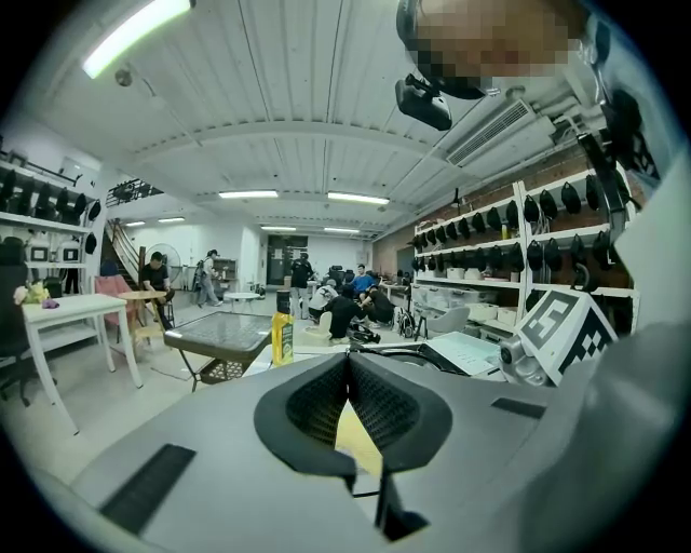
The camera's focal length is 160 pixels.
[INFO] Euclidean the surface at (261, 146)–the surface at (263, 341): 278.9 centimeters.
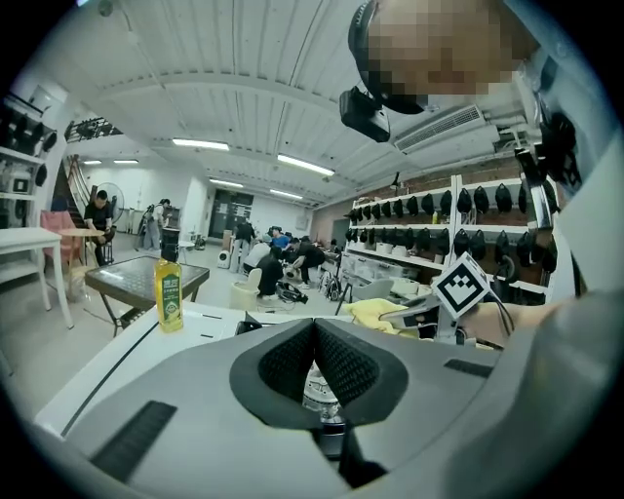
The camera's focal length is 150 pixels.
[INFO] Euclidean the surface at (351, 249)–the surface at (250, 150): 343.1 centimeters.
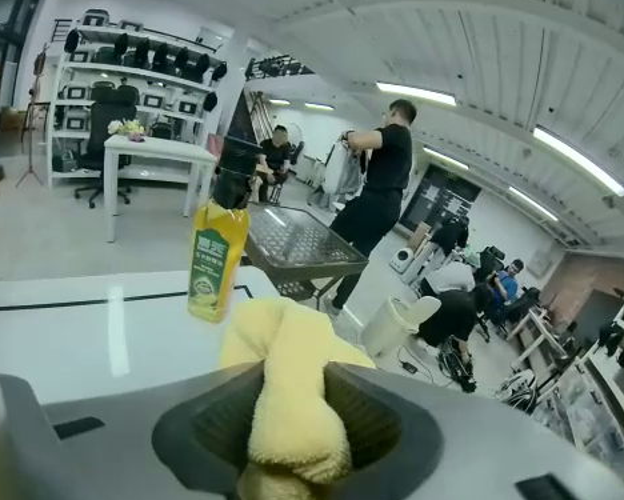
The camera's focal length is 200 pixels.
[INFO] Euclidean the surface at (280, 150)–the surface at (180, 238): 190.2 centimeters.
